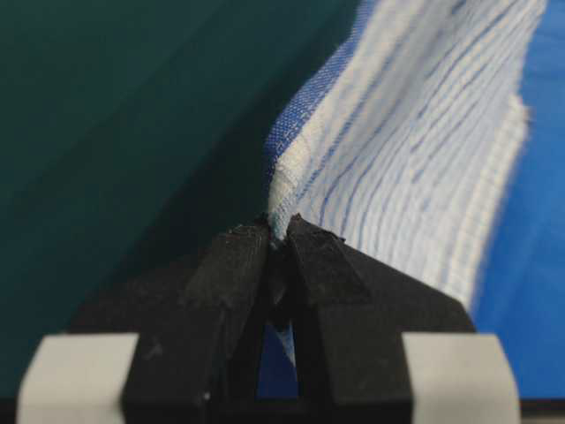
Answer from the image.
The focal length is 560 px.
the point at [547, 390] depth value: 31.1 centimeters.
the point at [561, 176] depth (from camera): 40.1 centimeters.
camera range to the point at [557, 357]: 32.1 centimeters.
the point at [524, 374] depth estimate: 31.8 centimeters.
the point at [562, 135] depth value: 42.0 centimeters.
